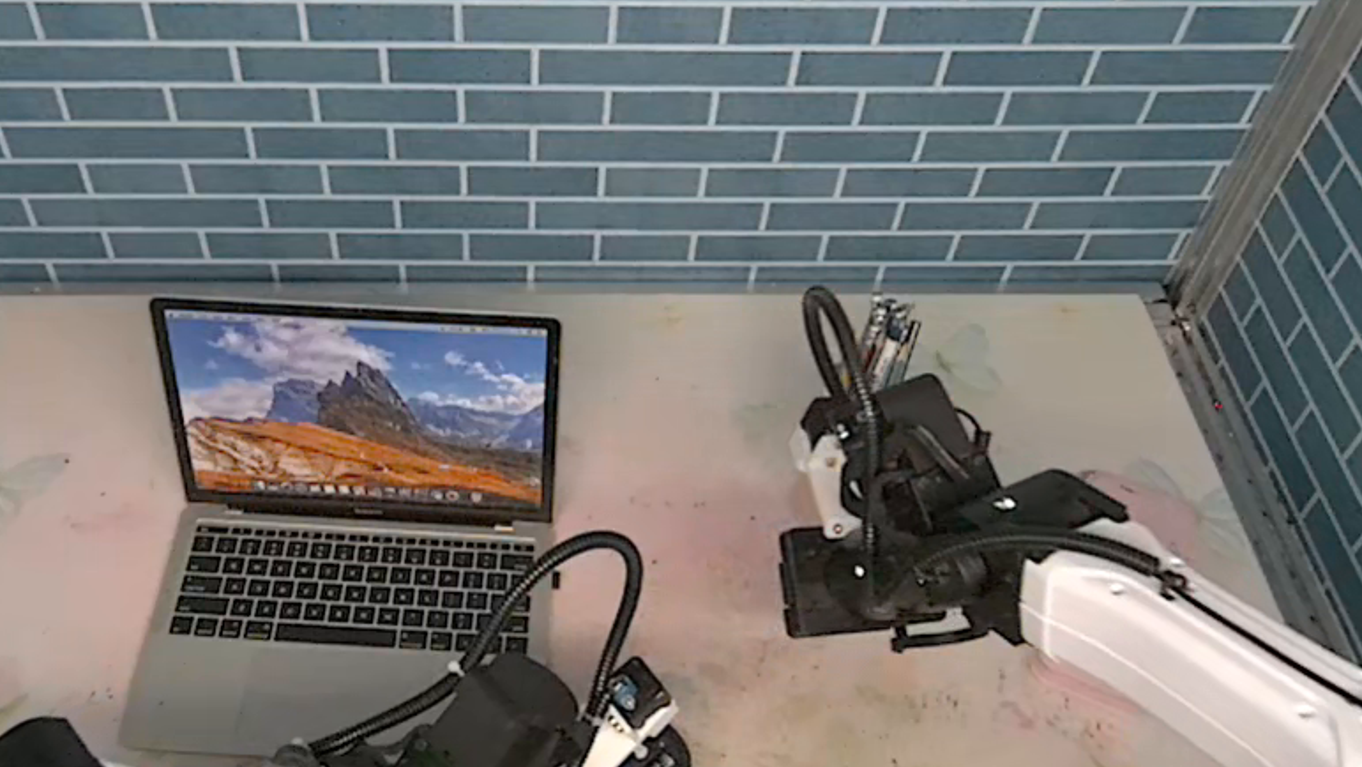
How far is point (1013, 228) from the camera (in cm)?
122.7
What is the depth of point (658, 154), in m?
1.151
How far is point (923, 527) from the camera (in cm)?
68.5
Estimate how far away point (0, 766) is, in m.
0.493
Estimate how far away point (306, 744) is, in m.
0.716
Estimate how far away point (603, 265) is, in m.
1.262
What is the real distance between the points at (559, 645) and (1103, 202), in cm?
66.4
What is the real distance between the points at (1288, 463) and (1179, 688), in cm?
71.2
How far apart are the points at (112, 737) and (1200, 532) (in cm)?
86.8
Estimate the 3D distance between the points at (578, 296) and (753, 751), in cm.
48.1
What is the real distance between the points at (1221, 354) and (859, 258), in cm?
36.3
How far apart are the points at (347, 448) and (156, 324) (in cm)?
17.2
